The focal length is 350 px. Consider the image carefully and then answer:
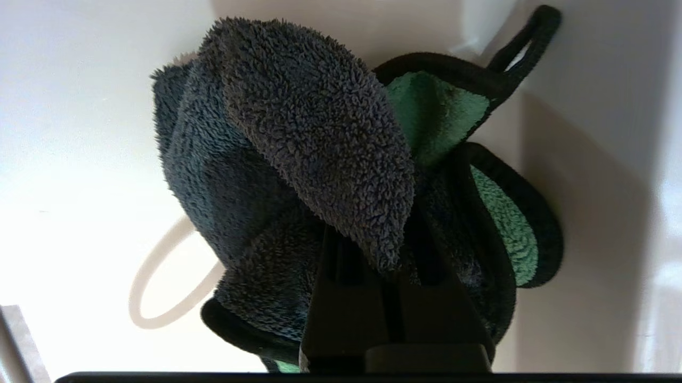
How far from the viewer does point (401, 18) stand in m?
0.131

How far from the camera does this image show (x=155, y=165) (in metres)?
0.148

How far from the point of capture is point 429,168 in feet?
0.450

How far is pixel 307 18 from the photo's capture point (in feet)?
0.427

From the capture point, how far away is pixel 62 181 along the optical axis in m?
0.150

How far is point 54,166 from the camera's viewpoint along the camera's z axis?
14.8cm

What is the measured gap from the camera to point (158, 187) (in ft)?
0.494

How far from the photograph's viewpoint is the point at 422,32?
13.3 centimetres
